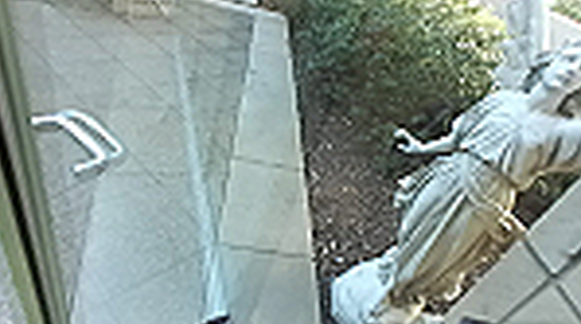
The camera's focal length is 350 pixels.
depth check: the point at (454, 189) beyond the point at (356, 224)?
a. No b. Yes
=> a
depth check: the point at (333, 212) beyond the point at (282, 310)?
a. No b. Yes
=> b
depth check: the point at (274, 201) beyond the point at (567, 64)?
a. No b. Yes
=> b
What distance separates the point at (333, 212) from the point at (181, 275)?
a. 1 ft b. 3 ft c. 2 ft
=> b
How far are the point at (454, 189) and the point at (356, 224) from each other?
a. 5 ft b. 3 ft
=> b
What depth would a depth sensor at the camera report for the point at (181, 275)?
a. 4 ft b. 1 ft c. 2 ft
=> a
